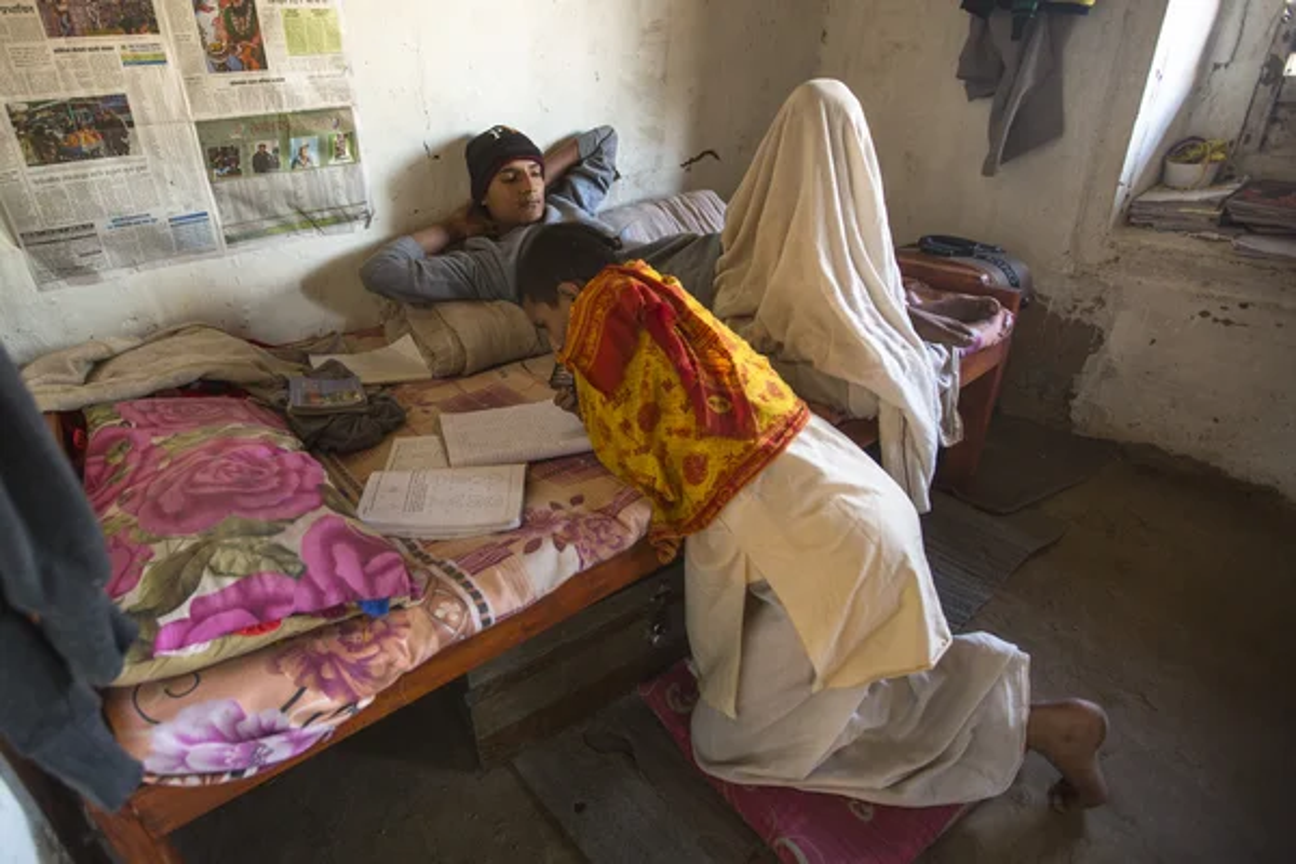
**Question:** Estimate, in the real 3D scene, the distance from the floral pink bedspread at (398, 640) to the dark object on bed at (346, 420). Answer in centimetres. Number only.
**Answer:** 66.4

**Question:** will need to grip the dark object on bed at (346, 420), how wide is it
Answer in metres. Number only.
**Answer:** 0.235

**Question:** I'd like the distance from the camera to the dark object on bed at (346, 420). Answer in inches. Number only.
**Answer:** 72.3

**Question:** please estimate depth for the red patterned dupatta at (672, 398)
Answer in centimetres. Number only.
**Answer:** 150.5

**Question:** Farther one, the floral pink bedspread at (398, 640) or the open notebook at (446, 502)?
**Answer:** open notebook

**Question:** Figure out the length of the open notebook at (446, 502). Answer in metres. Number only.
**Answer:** 0.294

